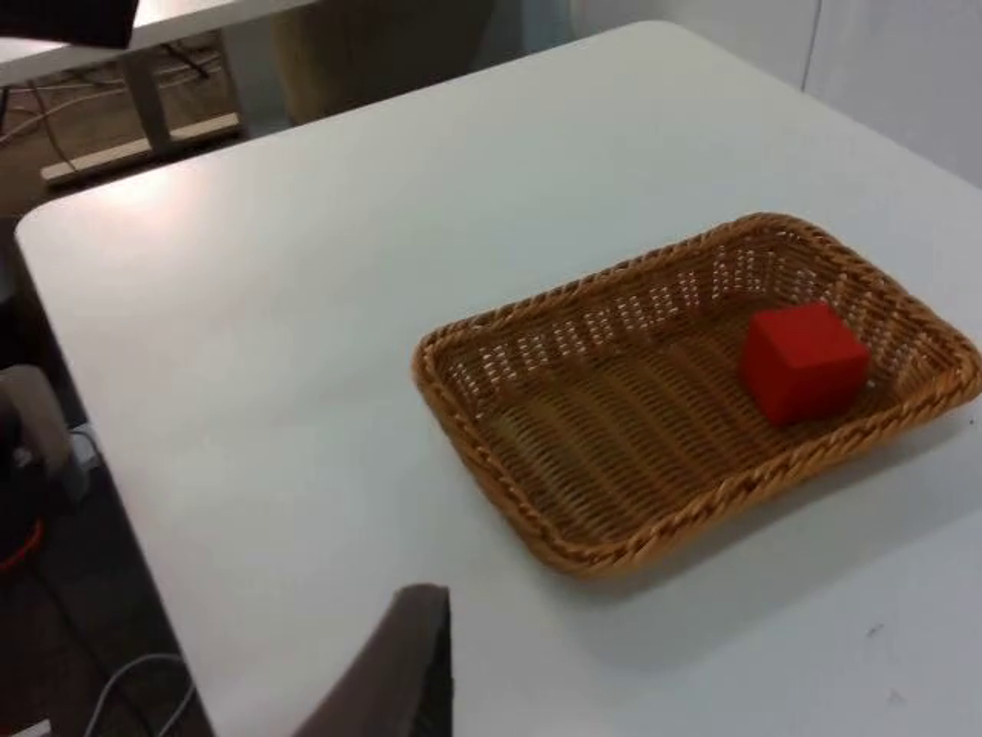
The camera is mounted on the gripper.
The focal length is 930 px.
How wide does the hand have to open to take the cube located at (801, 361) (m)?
Close to 0.075 metres.
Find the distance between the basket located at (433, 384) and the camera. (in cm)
Close to 52.4 centimetres.
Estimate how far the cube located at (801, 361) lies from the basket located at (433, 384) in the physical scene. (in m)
It's about 0.207 metres.
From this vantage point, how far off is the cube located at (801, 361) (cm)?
That's 52.8 centimetres.
